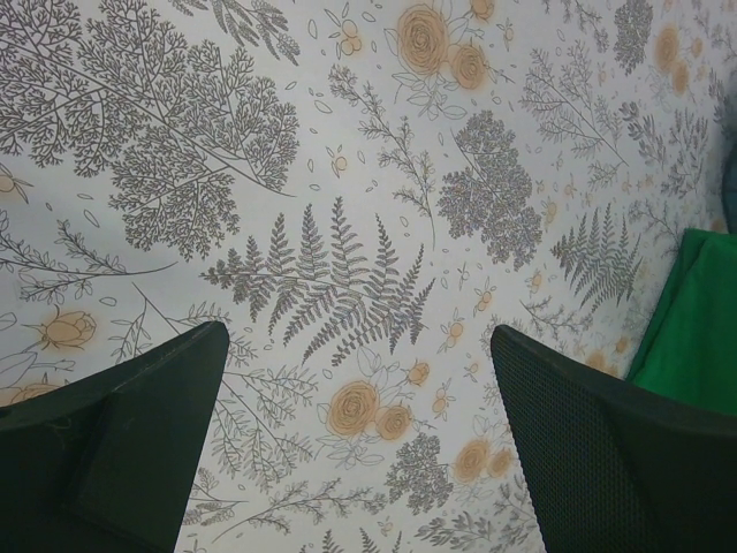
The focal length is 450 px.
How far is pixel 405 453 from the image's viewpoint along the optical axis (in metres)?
0.339

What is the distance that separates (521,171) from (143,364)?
0.309 meters

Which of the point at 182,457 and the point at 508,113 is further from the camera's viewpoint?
the point at 508,113

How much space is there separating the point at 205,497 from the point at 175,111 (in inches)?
8.25

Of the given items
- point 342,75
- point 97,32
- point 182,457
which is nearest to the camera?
point 182,457

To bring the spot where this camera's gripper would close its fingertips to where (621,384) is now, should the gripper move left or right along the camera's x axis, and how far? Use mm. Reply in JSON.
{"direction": "right", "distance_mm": 57}

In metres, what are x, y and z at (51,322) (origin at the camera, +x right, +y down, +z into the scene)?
(-0.138, 0.018, 0.199)

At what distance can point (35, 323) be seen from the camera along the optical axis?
196mm

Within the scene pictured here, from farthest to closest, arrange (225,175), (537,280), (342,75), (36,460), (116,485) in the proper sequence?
(537,280) → (342,75) → (225,175) → (116,485) → (36,460)

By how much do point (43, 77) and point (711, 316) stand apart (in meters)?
0.589

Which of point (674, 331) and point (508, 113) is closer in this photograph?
point (508, 113)

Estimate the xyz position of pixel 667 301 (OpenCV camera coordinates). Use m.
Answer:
(0.353, 0.023, 0.512)

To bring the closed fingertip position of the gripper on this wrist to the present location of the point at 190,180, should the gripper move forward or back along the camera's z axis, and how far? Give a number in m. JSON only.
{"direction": "forward", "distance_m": 0.069}

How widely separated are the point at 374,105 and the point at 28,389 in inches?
8.94

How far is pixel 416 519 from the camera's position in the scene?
0.363 m

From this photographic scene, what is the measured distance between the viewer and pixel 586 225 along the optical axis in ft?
1.314

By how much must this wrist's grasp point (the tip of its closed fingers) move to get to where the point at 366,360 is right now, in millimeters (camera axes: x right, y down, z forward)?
(6, 34, 150)

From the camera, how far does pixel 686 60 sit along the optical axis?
43.2 cm

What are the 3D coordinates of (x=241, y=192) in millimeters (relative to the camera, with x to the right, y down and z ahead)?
(-61, -45, 232)

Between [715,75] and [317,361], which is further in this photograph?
[715,75]

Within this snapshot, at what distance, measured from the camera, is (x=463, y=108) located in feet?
0.977

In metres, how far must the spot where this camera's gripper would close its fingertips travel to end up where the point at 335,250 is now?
0.126

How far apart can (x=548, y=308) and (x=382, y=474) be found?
0.661 ft

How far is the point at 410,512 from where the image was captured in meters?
0.357

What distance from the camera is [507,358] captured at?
13.5 cm

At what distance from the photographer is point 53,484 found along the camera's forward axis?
6.8 centimetres

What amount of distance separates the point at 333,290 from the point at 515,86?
0.645ft
